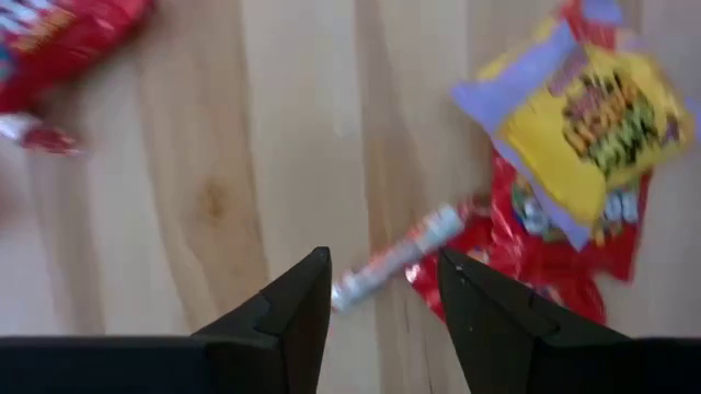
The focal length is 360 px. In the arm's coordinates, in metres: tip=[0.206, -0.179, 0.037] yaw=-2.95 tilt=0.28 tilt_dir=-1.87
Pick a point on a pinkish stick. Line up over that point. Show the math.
Pinkish stick: at (397, 259)
Going straight down, the gripper lands at: (364, 234)
Gap right in the picture ≈ 0.014 m
Gap up in the picture ≈ -0.012 m
Picture right, in the arm's axes = (cos(yaw), sin(yaw)) = (cos(-2.95), sin(-2.95)) = (-0.982, -0.190)
Picture up, in the arm's axes = (-sin(yaw), cos(yaw)) = (0.190, -0.982)
Move = gap right × picture right + gap up × picture up = 0.014 × (-0.982, -0.190) + (-0.012) × (0.190, -0.982) = (-0.016, 0.009) m
Target = tip + move = (0.206, -0.179) + (-0.016, 0.009) = (0.190, -0.170) m
Length of the move = √((-0.016)² + 0.009²) = 0.018 m
Already lined up (within 0.02 m)? 0.018 < 0.02, so yes
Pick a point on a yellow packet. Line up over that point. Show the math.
Yellow packet: at (587, 120)
Going straight down, the gripper lands at: (364, 234)
Gap right in the picture ≈ 0.082 m
Gap up in the picture ≈ 0.046 m
Picture right, in the arm's axes = (cos(yaw), sin(yaw)) = (cos(-2.95), sin(-2.95)) = (-0.982, -0.190)
Picture up, in the arm's axes = (-sin(yaw), cos(yaw)) = (0.190, -0.982)
Move = gap right × picture right + gap up × picture up = 0.082 × (-0.982, -0.190) + 0.046 × (0.190, -0.982) = (-0.072, -0.061) m
Target = tip + move = (0.206, -0.179) + (-0.072, -0.061) = (0.134, -0.240) m
Length of the move = √((-0.072)² + (-0.061)²) = 0.094 m
Already lined up (within 0.02 m)? 0.094 ≥ 0.02, so no
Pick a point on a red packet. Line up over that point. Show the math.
Red packet: at (548, 257)
Going straight down, the gripper lands at: (364, 234)
Gap right in the picture ≈ 0.075 m
Gap up in the picture ≈ -0.009 m
Picture right, in the arm's axes = (cos(yaw), sin(yaw)) = (cos(-2.95), sin(-2.95)) = (-0.982, -0.190)
Picture up, in the arm's axes = (-sin(yaw), cos(yaw)) = (0.190, -0.982)
Move = gap right × picture right + gap up × picture up = 0.075 × (-0.982, -0.190) + (-0.009) × (0.190, -0.982) = (-0.075, -0.005) m
Target = tip + move = (0.206, -0.179) + (-0.075, -0.005) = (0.131, -0.184) m
Length of the move = √((-0.075)² + (-0.005)²) = 0.075 m
Already lined up (within 0.02 m)? 0.075 ≥ 0.02, so no
